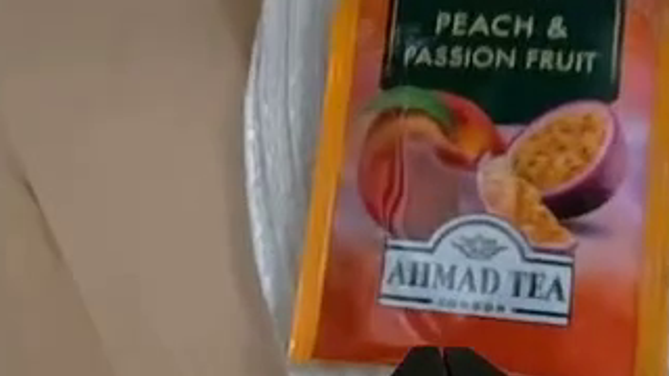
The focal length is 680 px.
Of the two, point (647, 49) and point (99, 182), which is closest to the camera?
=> Point (647, 49), it seems.
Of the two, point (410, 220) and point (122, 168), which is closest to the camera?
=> Point (410, 220), it seems.
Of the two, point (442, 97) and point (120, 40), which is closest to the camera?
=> Point (442, 97), it seems.
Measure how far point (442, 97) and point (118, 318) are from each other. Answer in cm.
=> Looks like 7 cm.
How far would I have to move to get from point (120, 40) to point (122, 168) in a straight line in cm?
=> My estimate is 3 cm.
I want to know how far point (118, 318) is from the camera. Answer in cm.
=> The depth is 13 cm.
